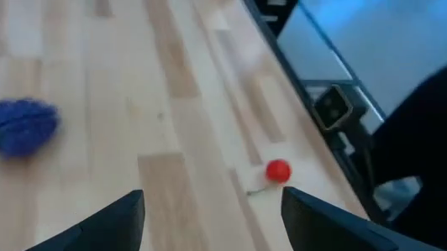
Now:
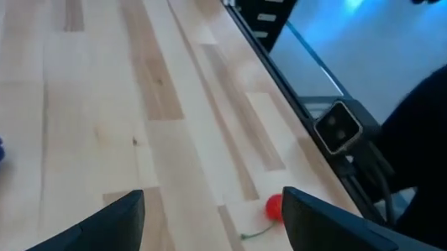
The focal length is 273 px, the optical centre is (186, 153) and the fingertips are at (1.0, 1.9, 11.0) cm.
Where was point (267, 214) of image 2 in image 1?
[268, 176]
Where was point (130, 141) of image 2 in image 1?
[156, 115]
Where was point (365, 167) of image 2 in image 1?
[353, 141]
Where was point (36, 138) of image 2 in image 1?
[81, 110]
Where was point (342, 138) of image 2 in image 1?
[336, 117]
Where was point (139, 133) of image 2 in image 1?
[164, 108]
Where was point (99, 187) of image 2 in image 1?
[133, 150]
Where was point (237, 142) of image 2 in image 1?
[245, 118]
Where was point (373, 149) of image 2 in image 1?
[360, 126]
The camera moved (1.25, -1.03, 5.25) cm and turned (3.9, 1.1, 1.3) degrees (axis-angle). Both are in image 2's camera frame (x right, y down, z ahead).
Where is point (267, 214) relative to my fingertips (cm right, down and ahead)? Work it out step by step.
In image 1: (268, 176)
Lens distortion: small
With the camera's turn undone = (268, 176) rotated by (-3.9, -1.1, -1.3) degrees = (264, 193)
Shift in y = 193 - 214 = -21 px
Pixels from centre = 193 - 153 = 40 px
Depth = (focal length × move down - pixels from centre × move ahead) / shift = (273 × (-1.03) - 40 × 5.25) / (-21) = (-281.19 - 210) / (-21) = -491.19 / (-21) = 23.4 cm
Right of the camera = (x - centre x) × depth / focal length = (267 - 186) × 23.4 / 273 = 6.9 cm
Down from the camera = (y - centre y) × depth / focal length = (214 - 153) × 23.4 / 273 = 5.2 cm
Offset = (right, down, depth) - fingertips = (6.9, 5.2, 23.4) - (1.0, 1.9, 11.0) = (5.9, 3.3, 12.4) cm
Between the fingers? no
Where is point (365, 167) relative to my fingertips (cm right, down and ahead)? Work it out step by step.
In image 1: (353, 141)
Lens distortion: small
With the camera's turn undone = (353, 141) rotated by (-3.9, -1.1, -1.3) degrees = (346, 156)
Shift in x = 346 - 365 = -19 px
Pixels from centre = 346 - 186 = 160 px
Depth = (focal length × move right - pixels from centre × move ahead) / shift = (273 × 1.25 - 160 × 5.25) / (-19) = (341.25 - 840) / (-19) = -498.75 / (-19) = 26.2 cm
Right of the camera ≈ 17.3 cm
Down from the camera ≈ 1.4 cm
Offset = (right, down, depth) - fingertips = (17.3, 1.4, 26.2) - (1.0, 1.9, 11.0) = (16.3, -0.5, 15.2) cm
Between the fingers? no
